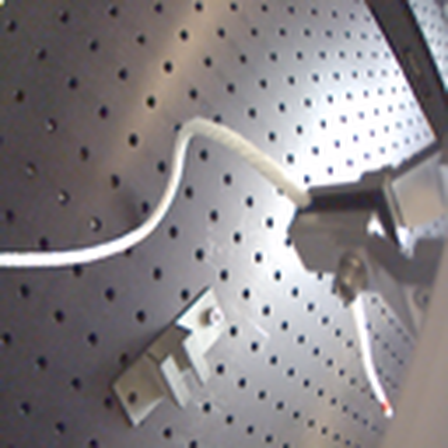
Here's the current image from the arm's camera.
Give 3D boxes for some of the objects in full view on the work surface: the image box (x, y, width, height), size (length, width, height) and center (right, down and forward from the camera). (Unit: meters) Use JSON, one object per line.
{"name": "metal bracket", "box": [112, 290, 116, 137], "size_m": [0.089, 0.032, 0.029], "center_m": [-0.030, 0.071, 0.243]}

